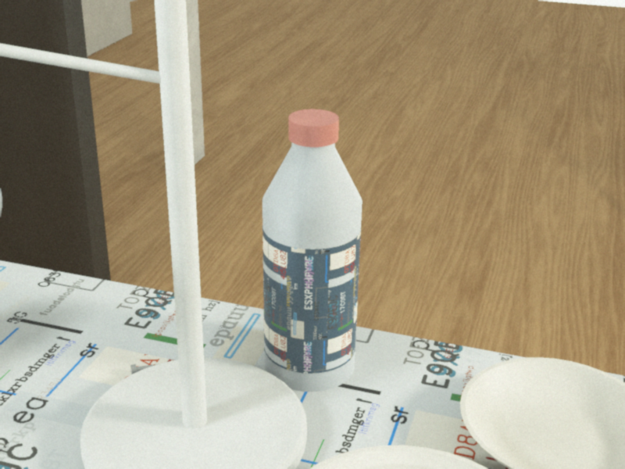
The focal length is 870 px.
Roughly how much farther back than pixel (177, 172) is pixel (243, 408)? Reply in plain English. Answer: I'd say 94 millimetres.
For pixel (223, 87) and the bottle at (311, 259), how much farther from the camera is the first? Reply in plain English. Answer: Pixel (223, 87) is 2535 millimetres farther back.
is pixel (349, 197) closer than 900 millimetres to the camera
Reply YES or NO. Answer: YES
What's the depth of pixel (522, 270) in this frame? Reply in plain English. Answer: It's roughly 1944 millimetres from the lens.
